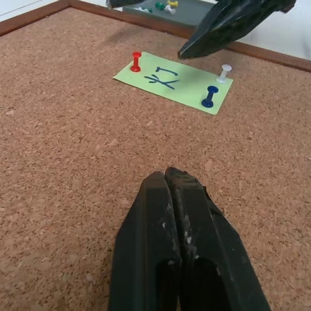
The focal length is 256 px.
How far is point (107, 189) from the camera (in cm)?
11.0
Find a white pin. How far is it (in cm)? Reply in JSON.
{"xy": [224, 72], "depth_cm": 17.3}
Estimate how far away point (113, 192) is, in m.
0.109
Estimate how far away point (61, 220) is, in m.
0.098
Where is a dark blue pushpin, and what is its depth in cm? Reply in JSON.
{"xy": [208, 100], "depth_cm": 15.9}
